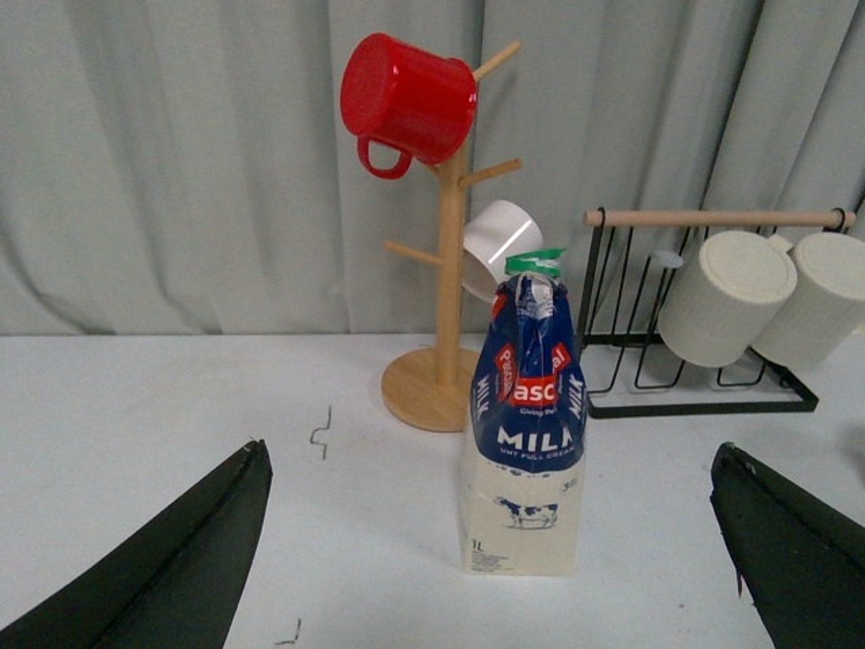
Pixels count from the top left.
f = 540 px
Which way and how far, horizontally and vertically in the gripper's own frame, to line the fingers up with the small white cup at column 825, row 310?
right: 0.301 m, down: 0.126 m
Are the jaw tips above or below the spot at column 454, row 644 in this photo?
above
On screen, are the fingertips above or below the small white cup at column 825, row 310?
below
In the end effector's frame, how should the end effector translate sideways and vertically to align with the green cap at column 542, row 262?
right: 0.050 m, down: 0.043 m
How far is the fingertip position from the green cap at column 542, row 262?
roughly 0.202 m
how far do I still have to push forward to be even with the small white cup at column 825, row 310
roughly 0.295 m
